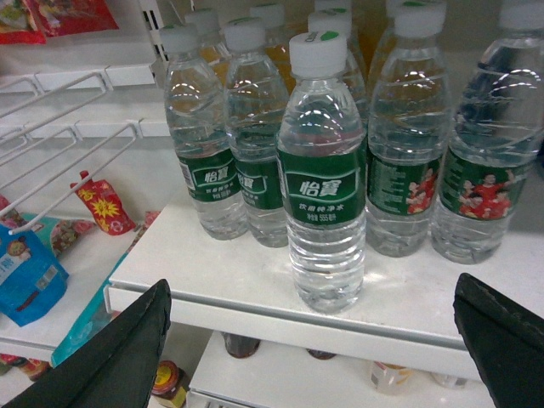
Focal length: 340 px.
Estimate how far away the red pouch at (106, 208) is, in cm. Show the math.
Real size ≈ 14.9 cm
Opposite edges: (88, 181), (123, 233)
Size in the image = √((123 - 88)² + (233 - 181)²) = 63 px
Distance from the camera = focal length · real size / size in the image = 340 · 14.9 / 63 = 80.4 cm
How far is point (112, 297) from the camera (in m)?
0.379
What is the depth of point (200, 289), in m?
0.354
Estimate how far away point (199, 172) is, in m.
0.342
